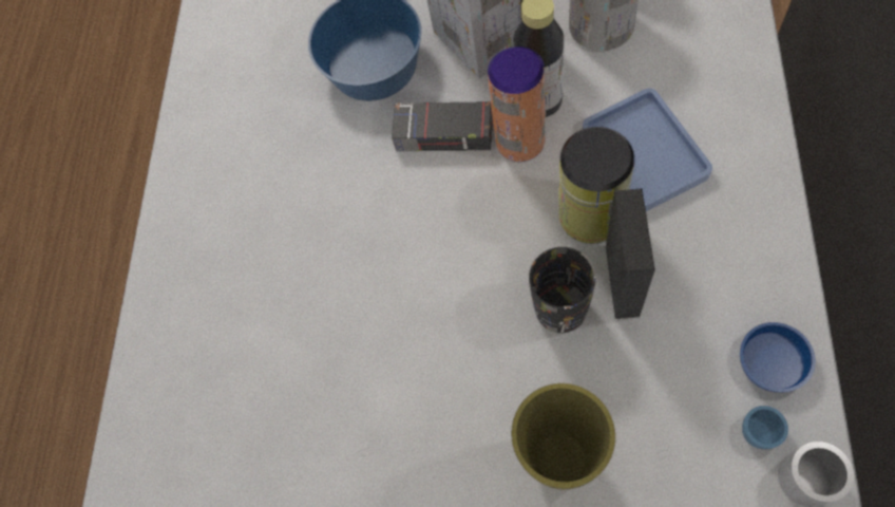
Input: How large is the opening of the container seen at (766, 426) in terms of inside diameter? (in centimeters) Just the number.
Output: 3
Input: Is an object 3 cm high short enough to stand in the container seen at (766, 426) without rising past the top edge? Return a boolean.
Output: false
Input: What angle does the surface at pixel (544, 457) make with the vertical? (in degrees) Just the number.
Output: 89
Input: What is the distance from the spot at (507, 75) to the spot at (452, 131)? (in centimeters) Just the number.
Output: 12
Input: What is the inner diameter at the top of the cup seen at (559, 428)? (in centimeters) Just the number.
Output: 7
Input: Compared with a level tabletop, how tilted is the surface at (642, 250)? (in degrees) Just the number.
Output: 0
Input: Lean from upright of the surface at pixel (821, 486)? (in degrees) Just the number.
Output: 89
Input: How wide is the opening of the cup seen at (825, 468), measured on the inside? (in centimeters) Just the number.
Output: 4
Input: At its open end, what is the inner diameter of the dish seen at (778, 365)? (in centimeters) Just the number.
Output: 6
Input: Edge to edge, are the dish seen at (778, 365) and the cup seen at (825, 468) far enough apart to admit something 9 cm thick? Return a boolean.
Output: false
